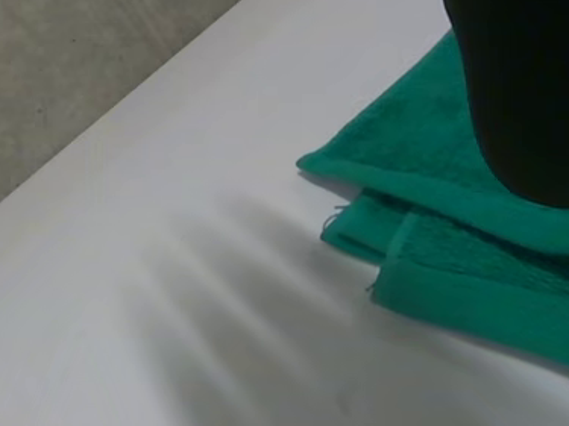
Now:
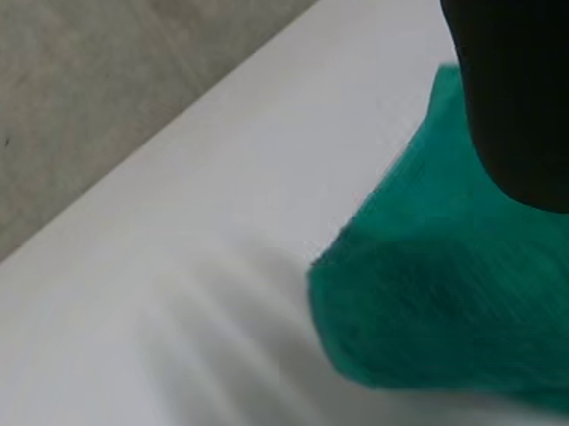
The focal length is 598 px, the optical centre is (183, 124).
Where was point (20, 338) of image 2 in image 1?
out of view
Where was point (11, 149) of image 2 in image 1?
out of view
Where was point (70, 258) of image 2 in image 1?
[35, 221]
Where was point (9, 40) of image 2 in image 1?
out of view
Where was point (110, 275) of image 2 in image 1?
[72, 234]
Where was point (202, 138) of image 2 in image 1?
[167, 101]
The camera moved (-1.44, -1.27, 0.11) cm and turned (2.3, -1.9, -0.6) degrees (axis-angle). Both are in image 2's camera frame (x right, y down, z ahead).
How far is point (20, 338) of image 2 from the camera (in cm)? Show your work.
Same point in image 1: out of view, so can't triangulate
Depth by eye: about 45.9 cm
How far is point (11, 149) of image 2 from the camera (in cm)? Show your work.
Same point in image 1: out of view, so can't triangulate
Depth by eye: about 64.3 cm
